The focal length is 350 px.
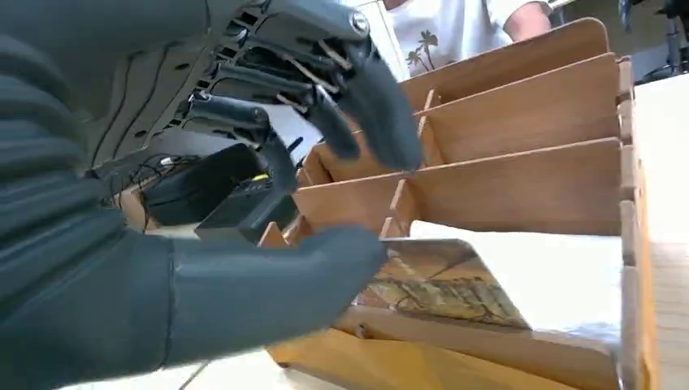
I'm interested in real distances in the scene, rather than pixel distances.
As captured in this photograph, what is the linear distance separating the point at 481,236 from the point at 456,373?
0.212 feet

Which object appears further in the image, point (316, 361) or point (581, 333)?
point (316, 361)

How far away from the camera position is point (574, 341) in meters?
0.102

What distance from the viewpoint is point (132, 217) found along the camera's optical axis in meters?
1.030

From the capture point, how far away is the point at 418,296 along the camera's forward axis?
0.409 feet

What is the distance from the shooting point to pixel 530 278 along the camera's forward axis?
0.456 feet

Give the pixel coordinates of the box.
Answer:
(520,179)

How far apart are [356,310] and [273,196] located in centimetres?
35.7

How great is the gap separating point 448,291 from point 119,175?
1171 mm

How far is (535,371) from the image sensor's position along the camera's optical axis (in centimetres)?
11.4

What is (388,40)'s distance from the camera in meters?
0.549

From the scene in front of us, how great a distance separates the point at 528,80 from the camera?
7.13 inches

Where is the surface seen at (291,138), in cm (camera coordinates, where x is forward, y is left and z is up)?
(73.3, 10.8, 12.2)

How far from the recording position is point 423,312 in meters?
0.134

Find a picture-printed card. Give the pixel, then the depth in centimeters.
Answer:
(448, 284), 10.8 centimeters

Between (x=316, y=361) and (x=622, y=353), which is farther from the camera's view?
(x=316, y=361)

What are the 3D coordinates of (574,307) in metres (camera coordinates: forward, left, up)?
(0.120, -0.079, -0.038)

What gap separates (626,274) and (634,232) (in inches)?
0.61
